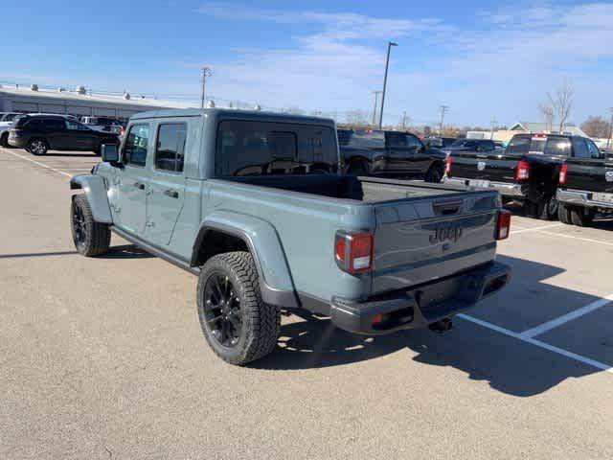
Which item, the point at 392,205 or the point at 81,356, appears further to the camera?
the point at 81,356

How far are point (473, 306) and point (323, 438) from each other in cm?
150

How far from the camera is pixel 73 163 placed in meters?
19.7

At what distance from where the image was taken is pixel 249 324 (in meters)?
3.48

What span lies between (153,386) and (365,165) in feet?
40.8

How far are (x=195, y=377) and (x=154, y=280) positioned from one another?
2315 mm

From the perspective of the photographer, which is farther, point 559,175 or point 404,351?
point 559,175

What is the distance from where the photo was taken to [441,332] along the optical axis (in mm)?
3721

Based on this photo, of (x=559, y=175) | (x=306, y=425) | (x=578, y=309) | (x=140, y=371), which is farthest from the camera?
(x=559, y=175)

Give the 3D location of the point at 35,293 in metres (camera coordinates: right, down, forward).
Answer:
(-2.70, 0.63, 5.02)

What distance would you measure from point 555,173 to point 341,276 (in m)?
9.56

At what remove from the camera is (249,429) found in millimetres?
2959

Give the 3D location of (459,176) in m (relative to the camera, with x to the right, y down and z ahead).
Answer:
(3.35, -1.16, 11.05)

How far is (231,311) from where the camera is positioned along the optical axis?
3.73 m

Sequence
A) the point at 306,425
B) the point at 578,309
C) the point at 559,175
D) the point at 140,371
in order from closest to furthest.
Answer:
1. the point at 306,425
2. the point at 140,371
3. the point at 578,309
4. the point at 559,175

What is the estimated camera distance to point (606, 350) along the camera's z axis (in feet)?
14.3

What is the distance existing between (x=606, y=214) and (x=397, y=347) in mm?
10336

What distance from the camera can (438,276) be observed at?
3.52 m

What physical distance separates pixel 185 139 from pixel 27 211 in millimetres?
6598

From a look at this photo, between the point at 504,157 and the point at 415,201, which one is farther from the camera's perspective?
the point at 504,157

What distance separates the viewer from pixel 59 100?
61.7 metres

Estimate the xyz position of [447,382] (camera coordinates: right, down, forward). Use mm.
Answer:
(1022, 1105, 3646)

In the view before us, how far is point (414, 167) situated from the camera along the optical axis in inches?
628
